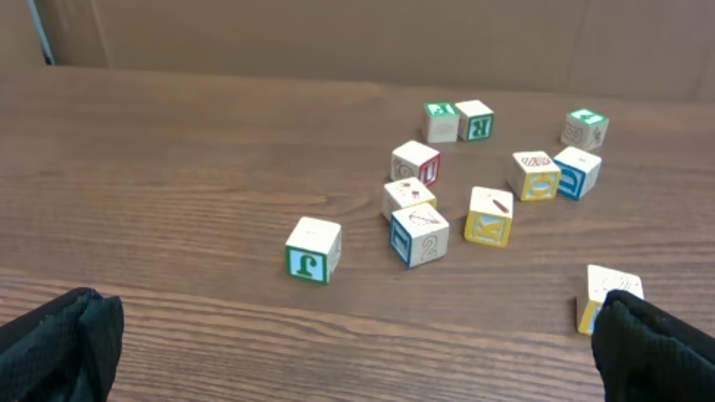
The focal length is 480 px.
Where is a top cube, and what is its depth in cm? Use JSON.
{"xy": [584, 127], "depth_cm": 45.8}
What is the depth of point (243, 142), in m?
0.492
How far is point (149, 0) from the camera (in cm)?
66.4
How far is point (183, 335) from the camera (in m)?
0.287
